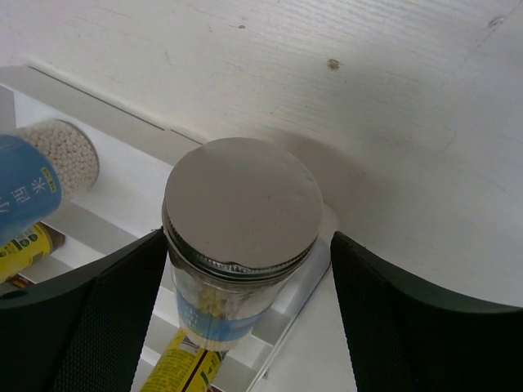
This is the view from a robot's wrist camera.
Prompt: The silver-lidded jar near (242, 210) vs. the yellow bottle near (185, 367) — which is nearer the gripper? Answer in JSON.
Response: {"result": "silver-lidded jar"}

